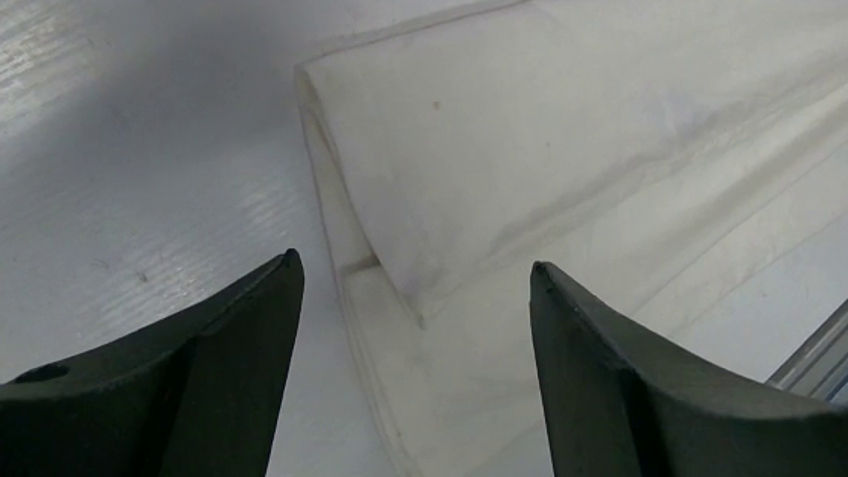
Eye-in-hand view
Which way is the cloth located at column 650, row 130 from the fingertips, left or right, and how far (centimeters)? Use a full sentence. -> To line the gripper up with the cloth, it needs to move 11.7 centimeters to the right.
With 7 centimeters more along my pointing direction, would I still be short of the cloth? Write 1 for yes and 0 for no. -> 1
